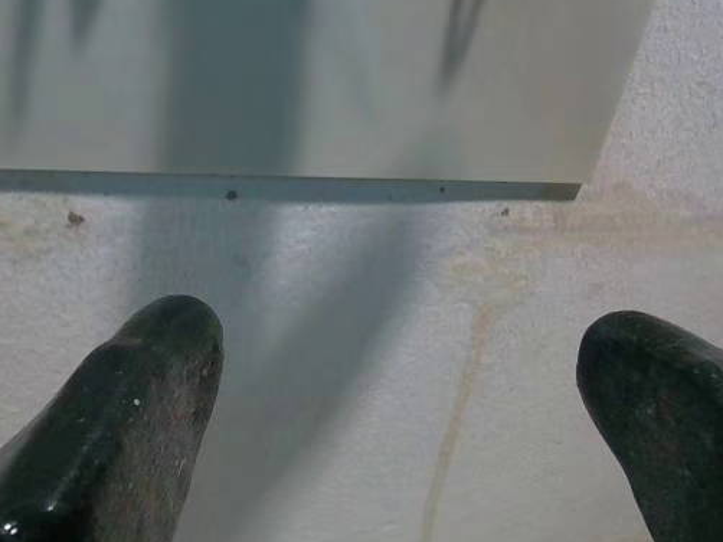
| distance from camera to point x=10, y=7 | 0.171 m. |
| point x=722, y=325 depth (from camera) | 0.373 m. |
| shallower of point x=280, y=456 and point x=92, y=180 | Point x=92, y=180. |
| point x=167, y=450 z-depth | 0.078 m. |
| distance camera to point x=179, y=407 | 0.082 m. |
